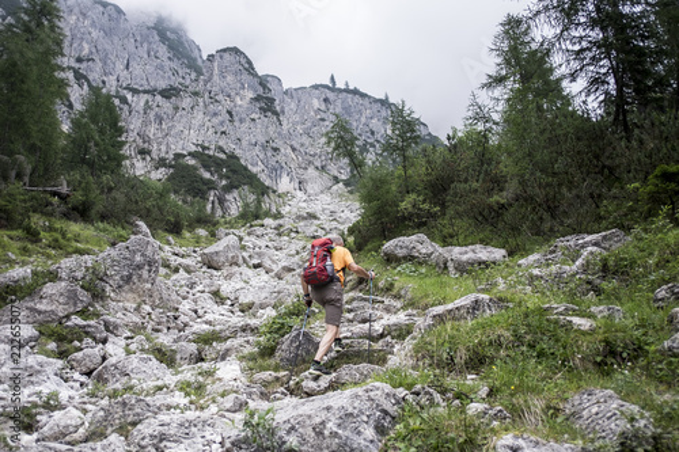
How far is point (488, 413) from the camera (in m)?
2.75
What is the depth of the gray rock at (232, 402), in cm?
385.5
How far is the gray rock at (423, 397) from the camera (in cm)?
307.2
